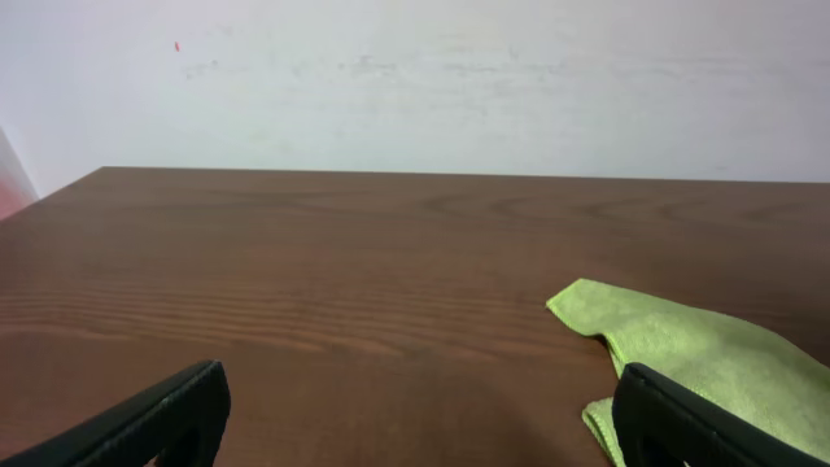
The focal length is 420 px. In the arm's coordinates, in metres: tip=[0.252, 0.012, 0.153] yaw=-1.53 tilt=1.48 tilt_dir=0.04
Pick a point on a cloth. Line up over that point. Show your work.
Cloth: at (716, 352)
Going straight down, the gripper lands: below the image
Error right in the image: about 0.230 m
Error up in the image: about 0.163 m
Image right, in the arm's axes = (cos(yaw), sin(yaw)) = (cos(-1.53), sin(-1.53)) = (0.041, -0.999)
Image up, in the arm's axes = (-sin(yaw), cos(yaw)) = (0.999, 0.041)
Move = error right * image right + error up * image up = 0.230 * (0.041, -0.999) + 0.163 * (0.999, 0.041) = (0.172, -0.223) m
New position = tip + move = (0.252, 0.012) + (0.172, -0.223) = (0.424, -0.211) m
Distance to move = sqrt(0.172^2 + (-0.223)^2) = 0.282 m
Lined up already (within 0.02 m)? 0.282 >= 0.02, so no
